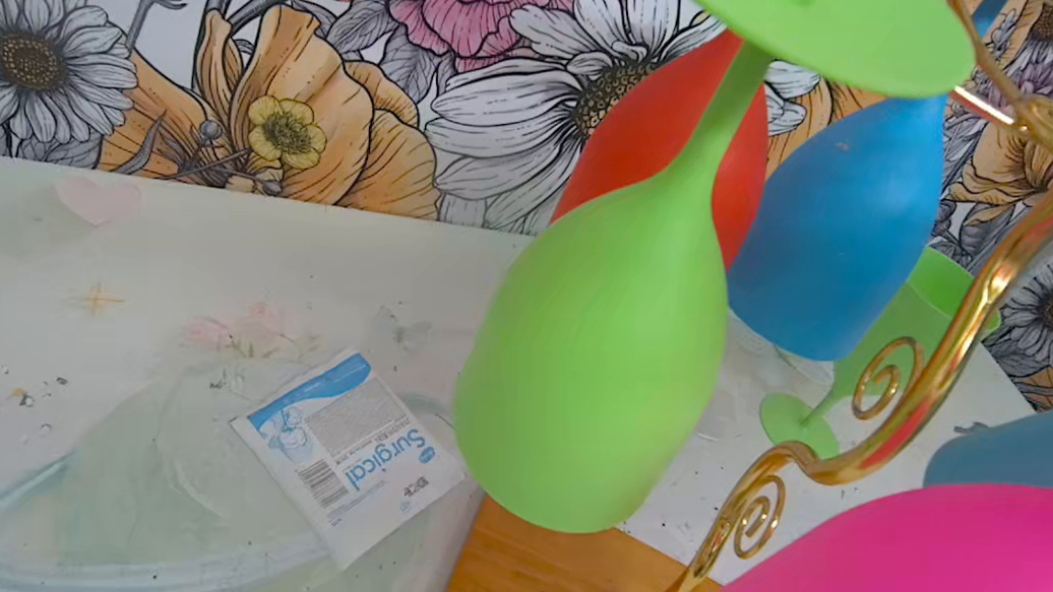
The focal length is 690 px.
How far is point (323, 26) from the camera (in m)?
0.493
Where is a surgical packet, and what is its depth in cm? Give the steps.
Position in the image: (349, 451)
Edge pixels: (301, 381), (410, 520)
Apparent span = √((410 − 301)² + (520 − 381)²) = 177 px
Real span ≈ 11.0 cm
Distance from the camera = focal length × real span / apparent span = 690 × 11.0 / 177 = 42.9 cm
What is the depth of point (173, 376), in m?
0.420
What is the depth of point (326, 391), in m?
0.441
